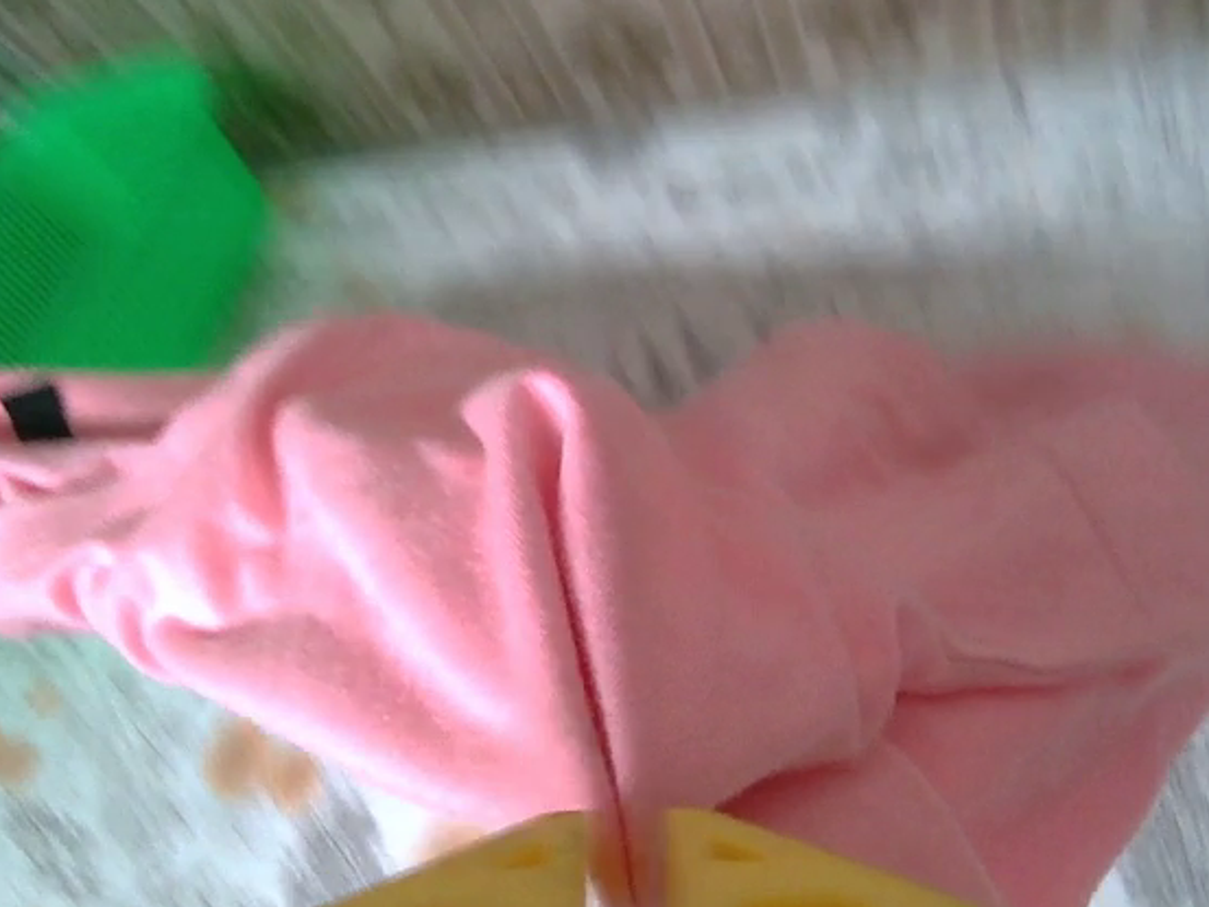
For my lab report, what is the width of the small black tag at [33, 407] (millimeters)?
16 mm
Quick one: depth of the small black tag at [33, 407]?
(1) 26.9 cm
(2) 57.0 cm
(1) 26.9 cm
